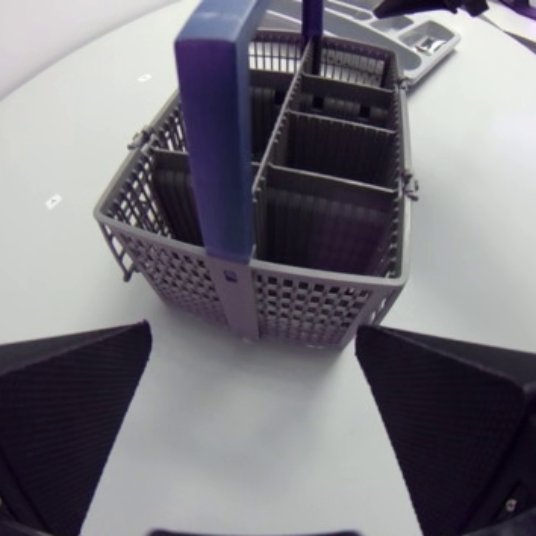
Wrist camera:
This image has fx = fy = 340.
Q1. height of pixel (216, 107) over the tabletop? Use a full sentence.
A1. Measured up from the tabletop, pixel (216, 107) is at 7.4 in.

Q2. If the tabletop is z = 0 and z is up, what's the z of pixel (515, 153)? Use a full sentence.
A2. Pixel (515, 153) is 0.0 in above the tabletop.

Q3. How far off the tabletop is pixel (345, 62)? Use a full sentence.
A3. Relative to the tabletop, the height of pixel (345, 62) is 3.9 in.

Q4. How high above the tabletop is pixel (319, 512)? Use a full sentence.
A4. Pixel (319, 512) is 0.0 in above the tabletop.

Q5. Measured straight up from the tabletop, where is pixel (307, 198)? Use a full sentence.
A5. Pixel (307, 198) is 3.9 in above the tabletop.

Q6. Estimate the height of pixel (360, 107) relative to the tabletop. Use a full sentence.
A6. Pixel (360, 107) is 3.7 in above the tabletop.

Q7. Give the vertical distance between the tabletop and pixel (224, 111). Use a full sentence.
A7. Pixel (224, 111) is 7.4 in above the tabletop.

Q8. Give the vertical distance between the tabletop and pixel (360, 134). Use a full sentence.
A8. Relative to the tabletop, the height of pixel (360, 134) is 4.2 in.

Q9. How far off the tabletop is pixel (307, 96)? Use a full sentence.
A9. Pixel (307, 96) is 3.8 in above the tabletop.

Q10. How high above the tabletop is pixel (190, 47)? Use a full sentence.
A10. Relative to the tabletop, the height of pixel (190, 47) is 8.1 in.

